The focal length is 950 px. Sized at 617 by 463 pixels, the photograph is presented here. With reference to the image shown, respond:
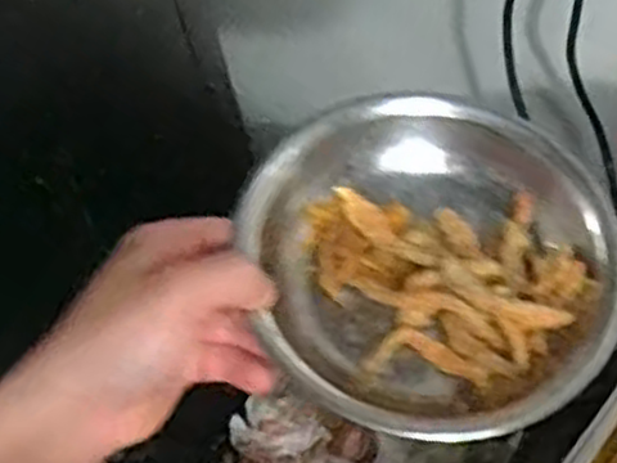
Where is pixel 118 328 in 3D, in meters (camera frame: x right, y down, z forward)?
(-0.072, 0.038, 0.375)

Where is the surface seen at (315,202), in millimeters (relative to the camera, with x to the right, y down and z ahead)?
(4, -14, 455)

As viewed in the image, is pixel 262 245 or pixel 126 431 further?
pixel 262 245

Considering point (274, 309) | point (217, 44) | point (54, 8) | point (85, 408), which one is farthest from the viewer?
point (217, 44)

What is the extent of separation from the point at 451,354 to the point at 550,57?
1.723 feet

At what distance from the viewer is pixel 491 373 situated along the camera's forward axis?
42.3 centimetres

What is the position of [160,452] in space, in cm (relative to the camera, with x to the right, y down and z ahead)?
(-20.5, 31.1, 135.6)

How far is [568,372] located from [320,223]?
0.137m

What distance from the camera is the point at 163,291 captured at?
381 mm

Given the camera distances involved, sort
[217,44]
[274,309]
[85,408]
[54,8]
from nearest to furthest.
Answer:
1. [85,408]
2. [274,309]
3. [54,8]
4. [217,44]

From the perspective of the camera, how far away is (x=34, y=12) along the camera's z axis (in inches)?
37.58

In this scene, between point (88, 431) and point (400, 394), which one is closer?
point (88, 431)

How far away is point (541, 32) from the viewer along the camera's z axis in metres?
0.860

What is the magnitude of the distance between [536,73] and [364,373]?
1.873ft

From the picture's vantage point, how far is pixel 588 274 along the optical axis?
1.410ft

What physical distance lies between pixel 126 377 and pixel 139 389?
1.0 centimetres

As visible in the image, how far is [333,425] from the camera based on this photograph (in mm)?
1041

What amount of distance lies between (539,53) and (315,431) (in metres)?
0.462

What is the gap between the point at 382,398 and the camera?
0.428 m

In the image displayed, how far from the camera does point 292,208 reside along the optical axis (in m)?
0.448

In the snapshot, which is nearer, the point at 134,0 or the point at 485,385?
the point at 485,385

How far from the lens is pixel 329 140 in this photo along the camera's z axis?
456 millimetres

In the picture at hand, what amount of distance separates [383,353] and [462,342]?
0.037 meters
